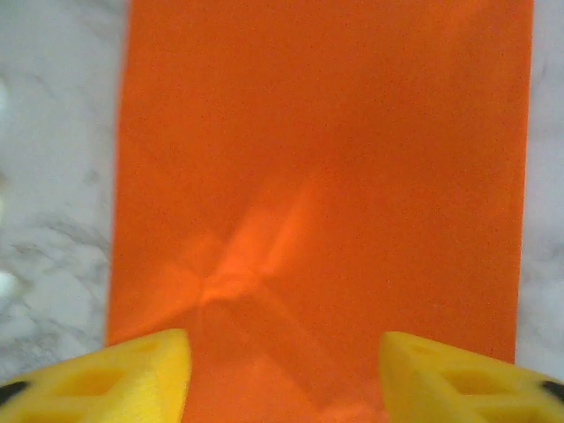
Query: Depth to point (x=196, y=46), please. Write numbers in words.
Result: Ten inches.
Query: How far is point (x=543, y=207) from where the picture was taken? Write numbers in words.
Result: Nine inches.
Query: Looking at this photo, what's the depth of point (x=11, y=203)? Write numbers in words.
Result: Eleven inches.
Query: From the camera's point of view, is point (x=382, y=174) more than 5 inches away? Answer yes or no.
Result: Yes.
Query: Between point (x=543, y=207) and point (x=44, y=124), how far is it? Write numbers in words.
Result: Fourteen inches.
Query: Please determine whether point (x=533, y=389) is closer to the camera than point (x=397, y=150). Answer yes or no.
Result: Yes.
